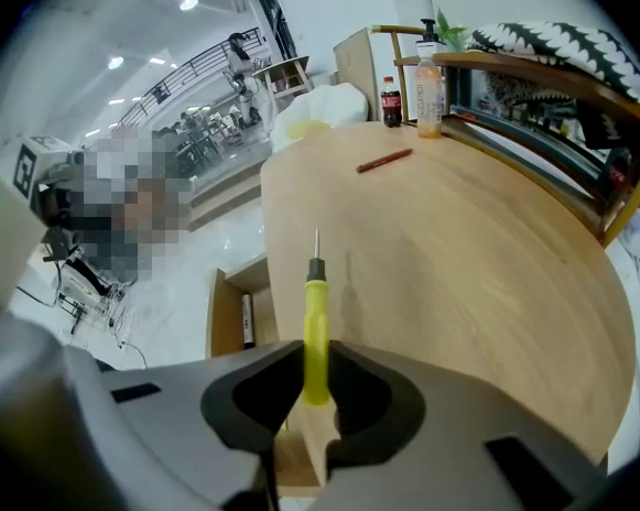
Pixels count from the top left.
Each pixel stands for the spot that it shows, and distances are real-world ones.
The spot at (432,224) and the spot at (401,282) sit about 9.2 cm from each other.
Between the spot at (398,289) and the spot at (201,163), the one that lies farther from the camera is the spot at (201,163).
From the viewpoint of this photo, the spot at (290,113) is 128.1 cm away.
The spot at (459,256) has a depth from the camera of 14.6 cm.
